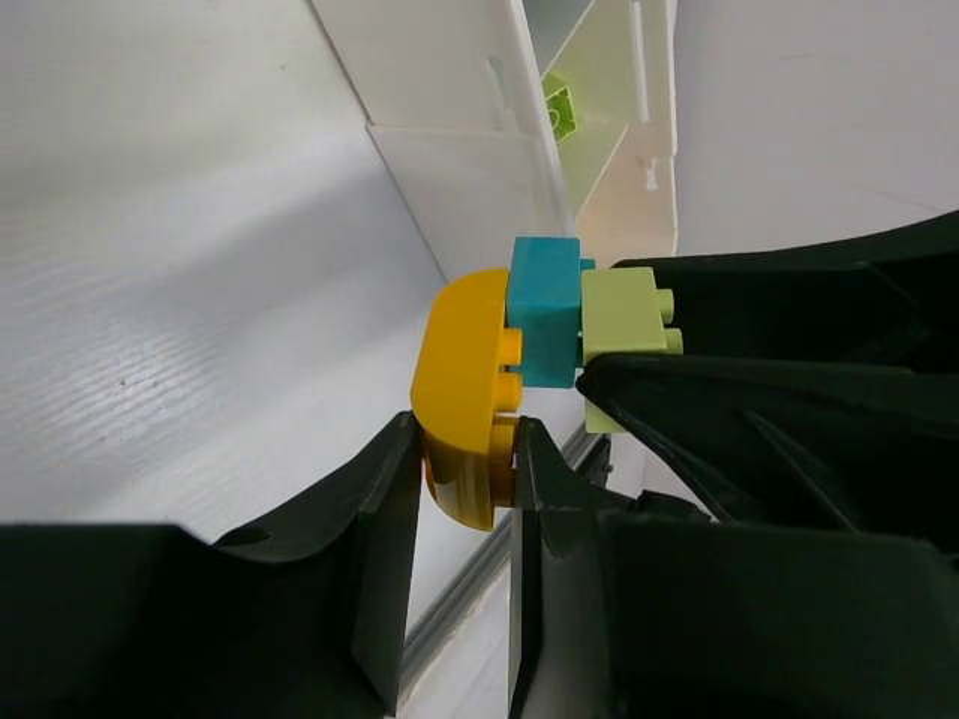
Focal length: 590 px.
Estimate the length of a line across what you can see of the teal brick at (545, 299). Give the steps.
Actual size ~ 4.3 cm
Edge pixels: (535, 386), (553, 238)
Size in the image = sqrt((553 - 535)**2 + (386 - 238)**2) = 149 px
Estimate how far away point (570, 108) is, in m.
0.346
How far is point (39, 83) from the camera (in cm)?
15.5
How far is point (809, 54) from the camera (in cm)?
59.7
